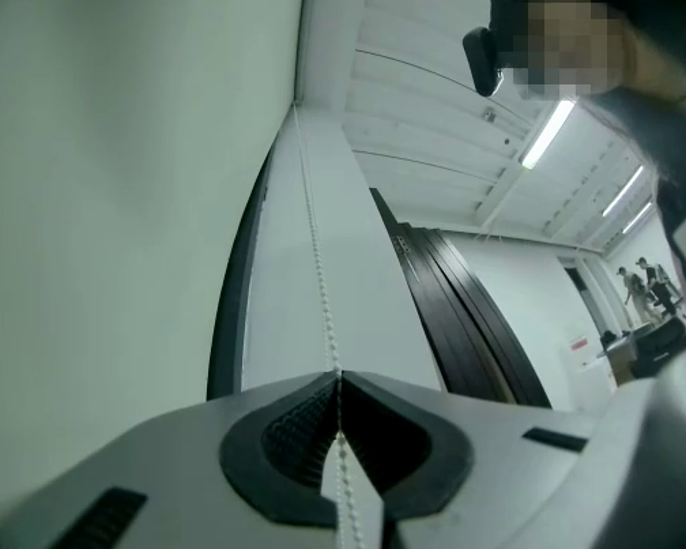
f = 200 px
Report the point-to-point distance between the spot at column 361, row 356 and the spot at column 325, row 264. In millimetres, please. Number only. 144
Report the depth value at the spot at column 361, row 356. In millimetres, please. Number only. 246
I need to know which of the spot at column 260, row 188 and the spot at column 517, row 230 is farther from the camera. spot at column 517, row 230
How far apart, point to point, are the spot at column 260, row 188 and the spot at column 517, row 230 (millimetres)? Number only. 3869
